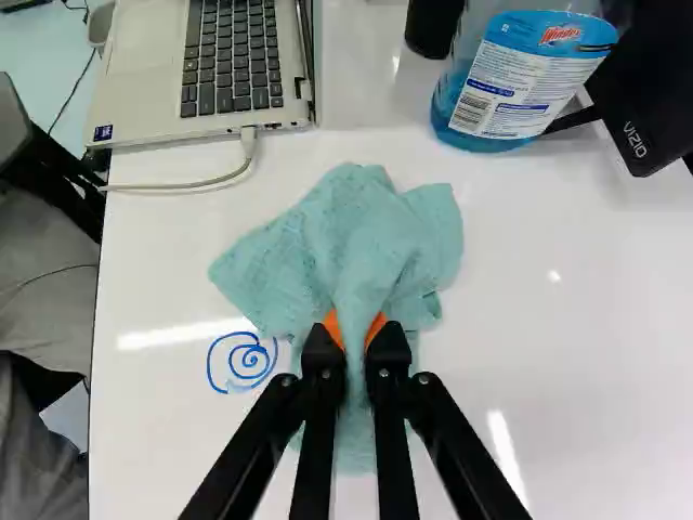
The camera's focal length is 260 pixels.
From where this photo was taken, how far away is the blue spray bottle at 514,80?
Measured from the camera, the blue spray bottle at 514,80 is 18.9 centimeters away.
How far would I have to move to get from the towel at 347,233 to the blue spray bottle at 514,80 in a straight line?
Straight-line distance, the towel at 347,233 to the blue spray bottle at 514,80: 16.9 centimeters.
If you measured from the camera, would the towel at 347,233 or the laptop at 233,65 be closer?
Of the towel at 347,233 and the laptop at 233,65, nearest the camera position is the towel.
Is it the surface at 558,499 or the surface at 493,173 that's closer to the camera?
From the camera's viewpoint, the closer of the surface at 558,499 and the surface at 493,173 is the surface at 558,499.
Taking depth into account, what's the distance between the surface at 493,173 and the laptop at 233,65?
The 3D distance between the surface at 493,173 and the laptop at 233,65 comes to 28.8 centimeters.
